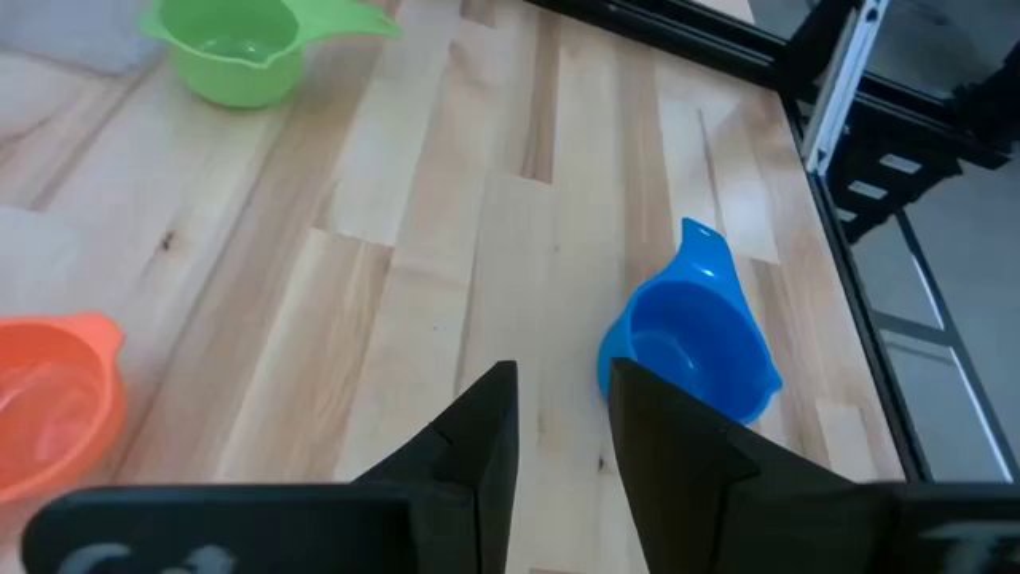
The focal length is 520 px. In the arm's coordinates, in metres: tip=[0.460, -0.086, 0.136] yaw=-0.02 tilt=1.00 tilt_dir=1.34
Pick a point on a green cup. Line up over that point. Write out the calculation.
Green cup: at (239, 47)
Going straight down, the gripper lands at: (437, 519)
Offset right in the image ≈ -0.146 m
Offset up in the image ≈ 0.249 m
Image right, in the arm's axes = (cos(yaw), sin(yaw)) = (cos(-0.02), sin(-0.02)) = (1.000, -0.020)
Image up, in the arm's axes = (-sin(yaw), cos(yaw)) = (0.020, 1.000)
Move = offset right × image right + offset up × image up = -0.146 × (1.000, -0.020) + 0.249 × (0.020, 1.000) = (-0.141, 0.252) m
Goal = tip + move = (0.460, -0.086) + (-0.141, 0.252) = (0.319, 0.166) m
Distance to move = √((-0.141)² + 0.252²) = 0.289 m
Lined up before moving (within 0.02 m)? 0.289 ≥ 0.02, so no
